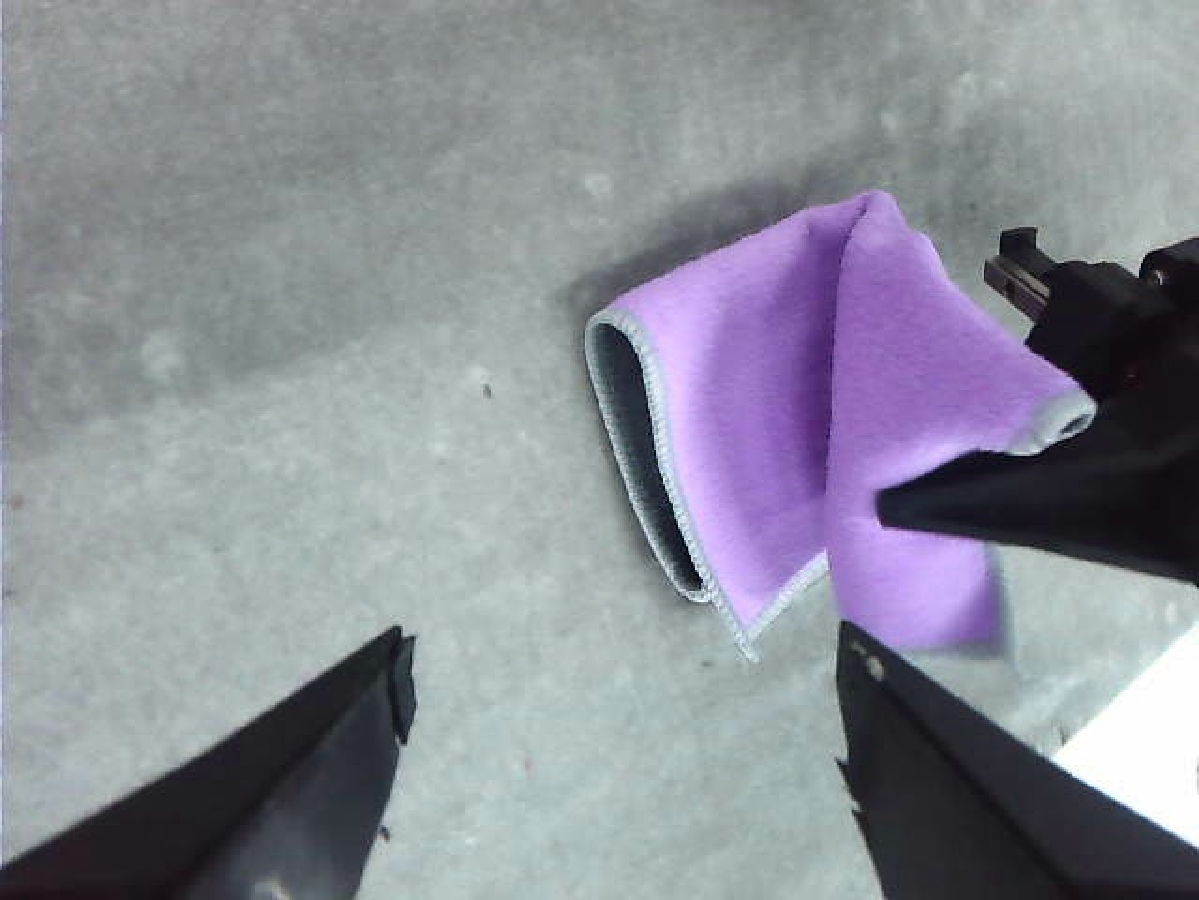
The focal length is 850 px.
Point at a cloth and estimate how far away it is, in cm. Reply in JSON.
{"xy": [800, 370], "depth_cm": 27.5}
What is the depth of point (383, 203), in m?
0.224
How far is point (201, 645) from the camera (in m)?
0.210
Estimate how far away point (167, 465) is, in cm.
20.3
